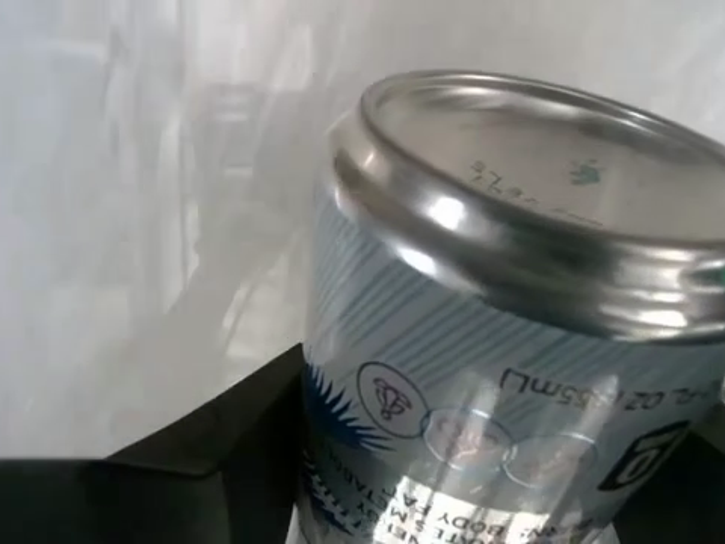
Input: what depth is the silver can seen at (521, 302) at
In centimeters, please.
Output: Roughly 5.4 cm.
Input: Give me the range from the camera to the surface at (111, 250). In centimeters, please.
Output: Roughly 14.0 cm.
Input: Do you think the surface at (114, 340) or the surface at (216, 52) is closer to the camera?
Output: The surface at (216, 52).
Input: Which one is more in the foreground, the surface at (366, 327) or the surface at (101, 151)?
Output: The surface at (366, 327).
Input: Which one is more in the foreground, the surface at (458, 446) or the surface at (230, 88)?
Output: The surface at (458, 446).
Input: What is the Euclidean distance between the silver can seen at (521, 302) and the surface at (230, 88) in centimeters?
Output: Roughly 9.5 cm.
